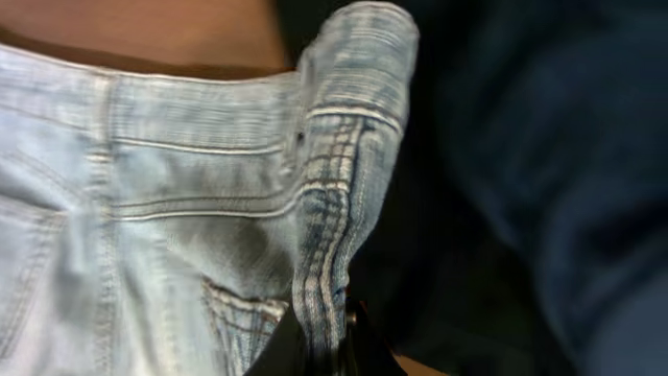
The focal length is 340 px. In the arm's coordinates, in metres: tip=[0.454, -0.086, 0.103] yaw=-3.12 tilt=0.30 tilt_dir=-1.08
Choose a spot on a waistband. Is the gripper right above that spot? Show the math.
Waistband: pixel (360, 68)
Where the gripper would land: (356, 217)
Offset right in the image ≈ 0.006 m
Offset up in the image ≈ 0.069 m
Image right, in the arm's axes = (cos(yaw), sin(yaw)) = (cos(-3.12), sin(-3.12)) = (-1.000, -0.022)
Image up, in the arm's axes = (-sin(yaw), cos(yaw)) = (0.022, -1.000)
Move = offset right × image right + offset up × image up = 0.006 × (-1.000, -0.022) + 0.069 × (0.022, -1.000) = (-0.004, -0.069) m
Target = tip + move = (0.454, -0.086) + (-0.004, -0.069) = (0.450, -0.155) m
Length of the move = √((-0.004)² + (-0.069)²) = 0.069 m
Lined up (within 0.02 m)? 0.069 ≥ 0.02, so no
